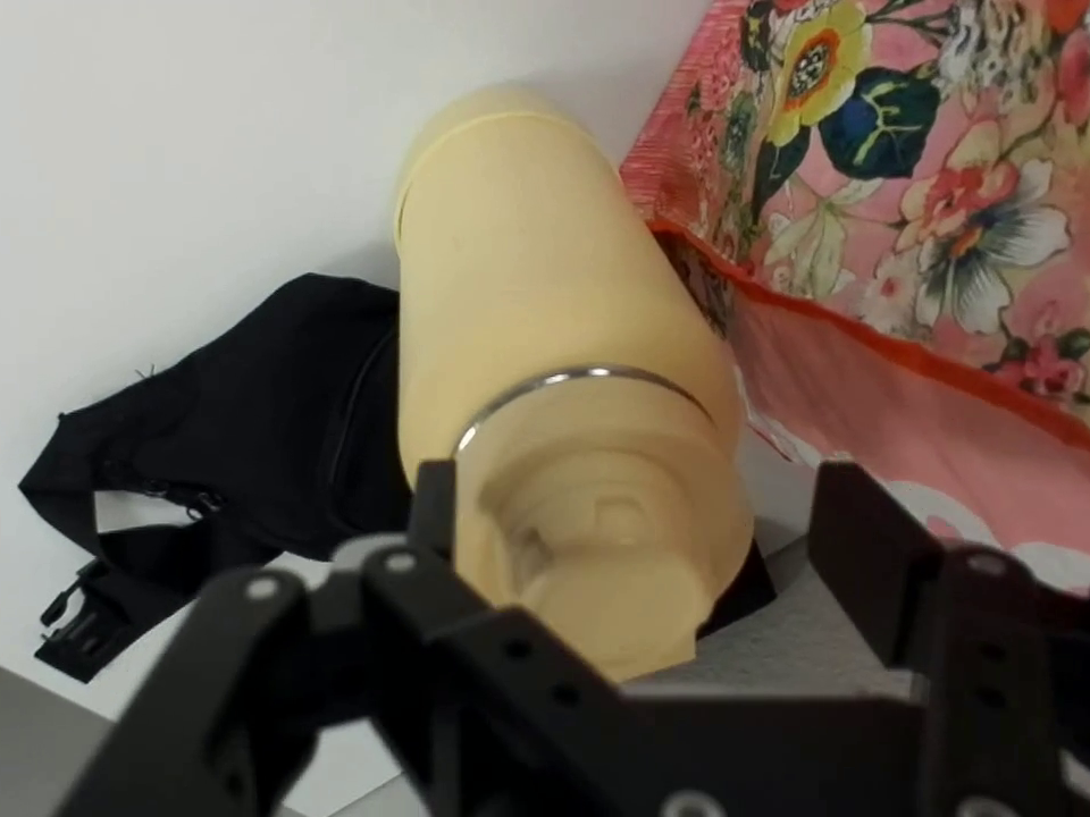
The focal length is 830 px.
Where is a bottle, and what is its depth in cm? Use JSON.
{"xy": [567, 372], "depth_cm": 18.5}
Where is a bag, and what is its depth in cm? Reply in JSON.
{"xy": [249, 435], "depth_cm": 37.6}
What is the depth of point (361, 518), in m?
0.359
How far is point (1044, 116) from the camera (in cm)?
17.9
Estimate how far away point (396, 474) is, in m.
0.356
